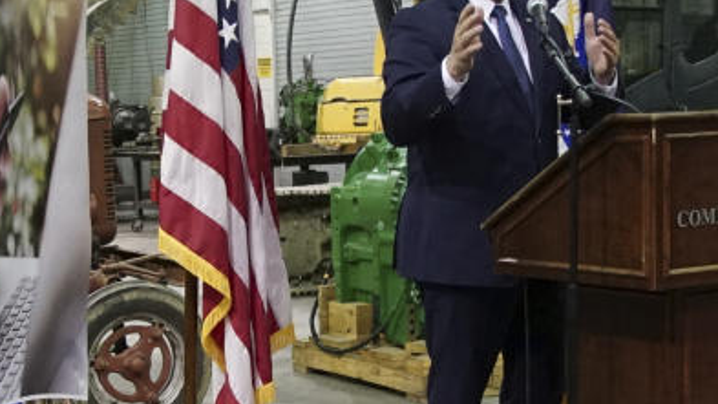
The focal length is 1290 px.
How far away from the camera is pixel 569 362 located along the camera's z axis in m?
2.78

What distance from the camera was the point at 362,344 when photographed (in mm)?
6413

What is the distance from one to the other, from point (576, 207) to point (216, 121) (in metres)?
1.15

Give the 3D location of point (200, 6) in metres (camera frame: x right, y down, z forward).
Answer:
(-0.42, -0.52, 3.46)

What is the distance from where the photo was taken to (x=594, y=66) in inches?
130

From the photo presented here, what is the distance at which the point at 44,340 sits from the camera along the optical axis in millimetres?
2440

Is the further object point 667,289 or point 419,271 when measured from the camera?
point 419,271

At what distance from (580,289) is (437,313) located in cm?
41

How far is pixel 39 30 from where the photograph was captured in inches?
94.0

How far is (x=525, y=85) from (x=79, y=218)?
135cm

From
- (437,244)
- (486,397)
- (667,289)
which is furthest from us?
(486,397)

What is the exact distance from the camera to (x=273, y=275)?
12.1ft

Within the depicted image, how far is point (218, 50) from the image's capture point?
11.5 feet

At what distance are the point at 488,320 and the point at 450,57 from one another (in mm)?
752

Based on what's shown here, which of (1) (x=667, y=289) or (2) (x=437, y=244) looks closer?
(1) (x=667, y=289)

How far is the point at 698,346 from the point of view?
2.95 m

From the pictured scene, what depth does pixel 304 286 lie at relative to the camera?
28.7 ft

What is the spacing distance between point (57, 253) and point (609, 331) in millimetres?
1340

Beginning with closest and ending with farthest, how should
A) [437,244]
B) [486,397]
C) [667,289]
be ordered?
1. [667,289]
2. [437,244]
3. [486,397]

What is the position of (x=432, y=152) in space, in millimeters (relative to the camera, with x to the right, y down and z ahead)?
(193, -130, 3372)

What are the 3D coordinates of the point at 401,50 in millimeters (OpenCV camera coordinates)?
(111, -398, 3372)

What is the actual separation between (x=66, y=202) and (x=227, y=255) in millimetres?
1005

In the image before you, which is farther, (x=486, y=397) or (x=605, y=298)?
(x=486, y=397)
